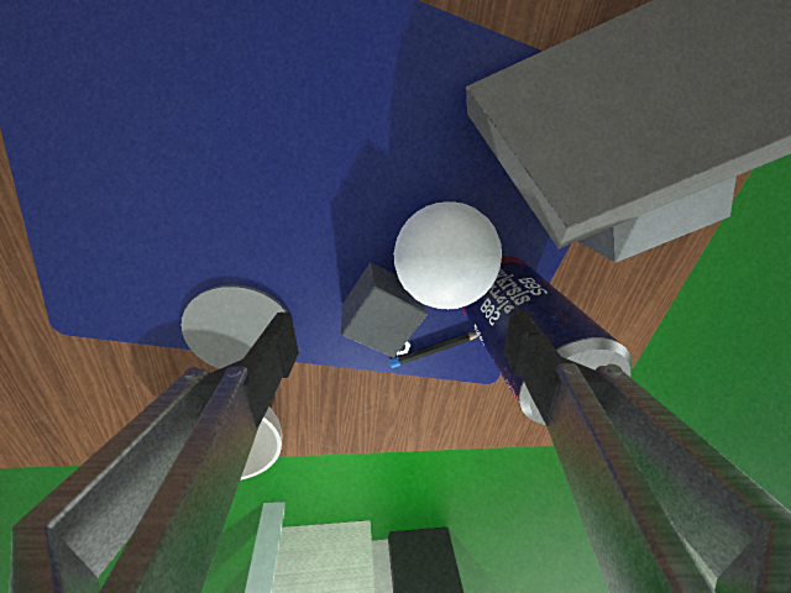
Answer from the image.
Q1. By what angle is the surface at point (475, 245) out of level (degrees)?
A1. 35°

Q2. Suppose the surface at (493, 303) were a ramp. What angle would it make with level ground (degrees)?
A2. 90°

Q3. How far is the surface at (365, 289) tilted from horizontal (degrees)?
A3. 89°

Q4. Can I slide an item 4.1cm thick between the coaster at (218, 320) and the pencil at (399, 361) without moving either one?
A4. yes

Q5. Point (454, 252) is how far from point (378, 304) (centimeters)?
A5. 6.8cm

